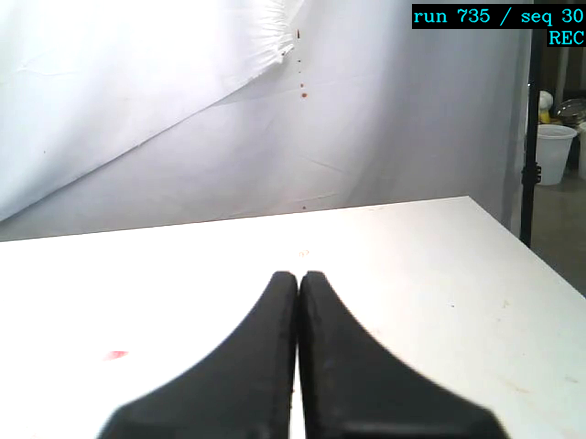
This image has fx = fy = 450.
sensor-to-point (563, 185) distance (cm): 260.5
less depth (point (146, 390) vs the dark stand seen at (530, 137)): point (146, 390)
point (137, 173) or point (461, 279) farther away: point (137, 173)
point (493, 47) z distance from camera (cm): 101.5
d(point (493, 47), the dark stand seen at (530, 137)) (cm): 22.1
